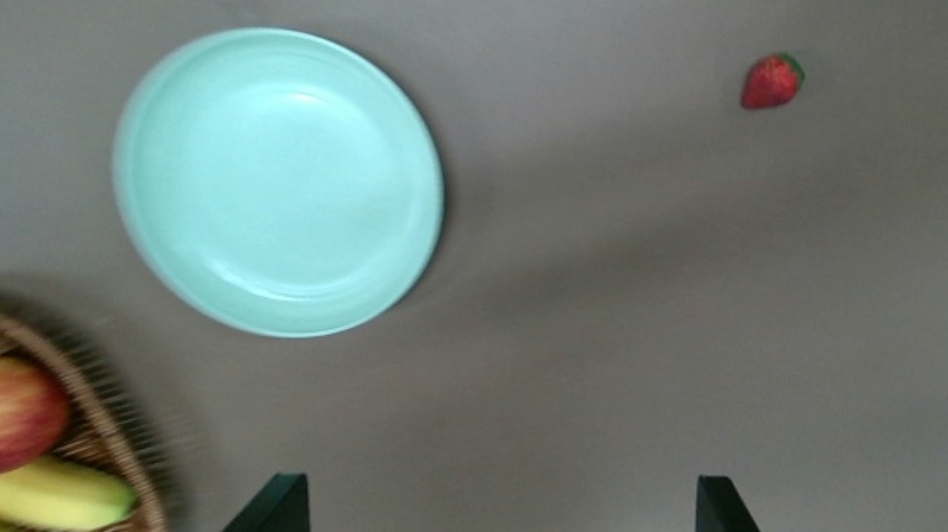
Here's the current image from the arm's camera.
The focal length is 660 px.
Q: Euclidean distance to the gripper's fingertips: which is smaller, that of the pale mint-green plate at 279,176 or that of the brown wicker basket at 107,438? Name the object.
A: The pale mint-green plate
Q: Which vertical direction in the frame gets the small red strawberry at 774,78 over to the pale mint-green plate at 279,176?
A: Down
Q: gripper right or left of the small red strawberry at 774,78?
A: Left
